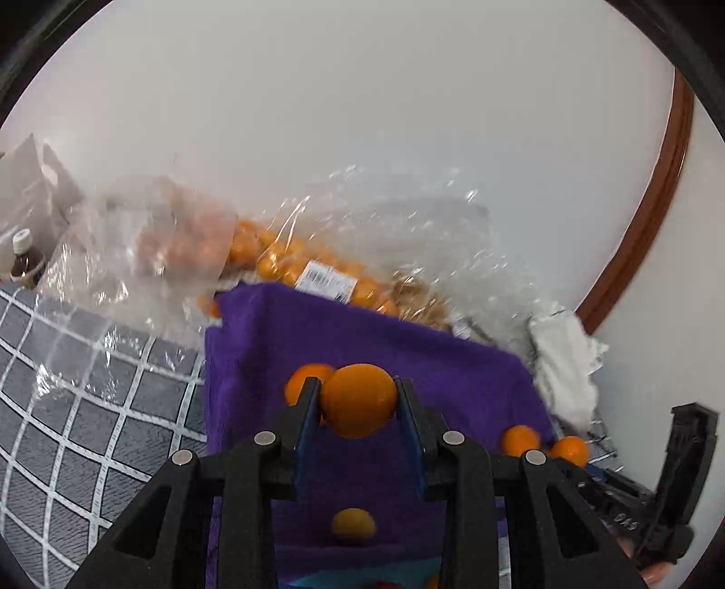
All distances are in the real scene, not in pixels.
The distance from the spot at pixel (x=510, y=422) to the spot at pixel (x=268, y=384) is 265 millimetres.
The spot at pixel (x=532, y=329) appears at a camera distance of 427 millimetres.
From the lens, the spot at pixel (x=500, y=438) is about 247 millimetres away.
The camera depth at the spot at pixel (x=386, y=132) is 296 millimetres.
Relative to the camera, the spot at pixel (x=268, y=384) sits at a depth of 192 millimetres.
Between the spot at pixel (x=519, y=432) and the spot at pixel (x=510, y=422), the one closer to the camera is the spot at pixel (x=519, y=432).
